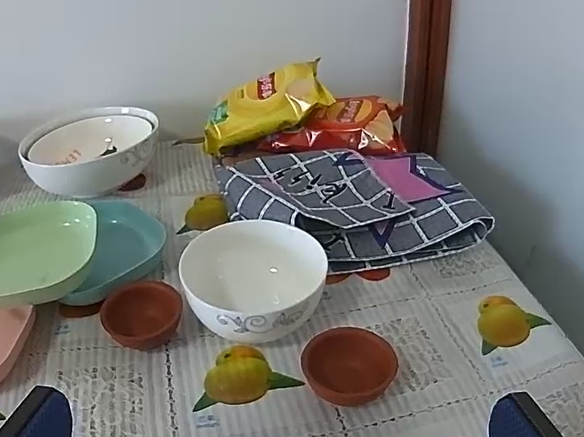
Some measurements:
I'm curious how wide the white bowl @ column 250, row 275 is. (Unit: inches)
4.6 in.
Distance of the white bowl @ column 250, row 275 from the lens (inches)?
17.5 in.
Which one is more in the foreground, the teal plate @ column 129, row 235 or the brown bowl @ column 348, row 365?
The brown bowl.
The pale green squarish plastic plate @ column 30, row 253 is how far from the camera (inches)?
17.9 in.
